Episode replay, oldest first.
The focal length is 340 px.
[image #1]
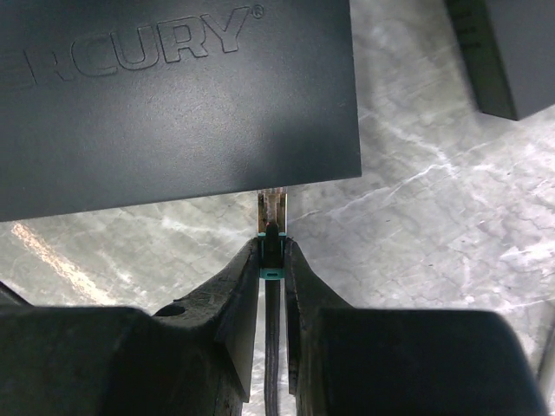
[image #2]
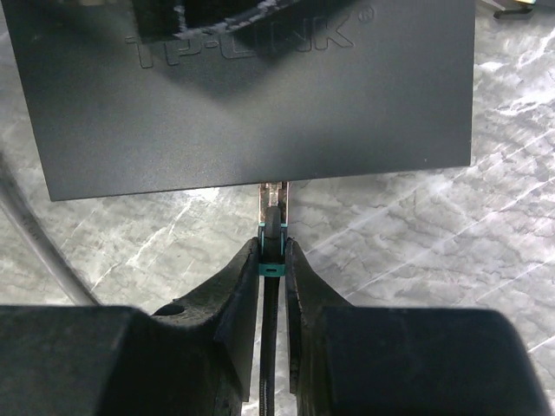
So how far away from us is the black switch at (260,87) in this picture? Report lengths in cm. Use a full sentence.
In camera coordinates, the black switch at (260,87) has a depth of 11.7 centimeters.
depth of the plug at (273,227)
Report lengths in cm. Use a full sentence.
Looking through the camera, the plug at (273,227) is about 13.6 centimeters away.
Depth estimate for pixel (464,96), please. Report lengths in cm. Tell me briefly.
The z-distance from the camera to pixel (464,96) is 11.7 centimeters.
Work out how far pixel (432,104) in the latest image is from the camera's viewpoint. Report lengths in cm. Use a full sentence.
Along the camera's viewing axis, pixel (432,104) in the latest image is 11.8 centimeters out.
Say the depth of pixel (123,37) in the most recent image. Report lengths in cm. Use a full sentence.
The camera sees pixel (123,37) in the most recent image at a depth of 11.5 centimeters.
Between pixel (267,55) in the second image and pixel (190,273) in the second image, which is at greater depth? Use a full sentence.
Ranking pixel (267,55) in the second image and pixel (190,273) in the second image by depth, the farther comes out as pixel (190,273) in the second image.
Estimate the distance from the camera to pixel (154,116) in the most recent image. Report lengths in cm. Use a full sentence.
From the look of it, pixel (154,116) in the most recent image is 11.9 centimeters from the camera.
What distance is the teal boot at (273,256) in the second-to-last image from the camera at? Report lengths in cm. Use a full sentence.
From where the picture was taken, the teal boot at (273,256) in the second-to-last image is about 13.6 centimeters away.
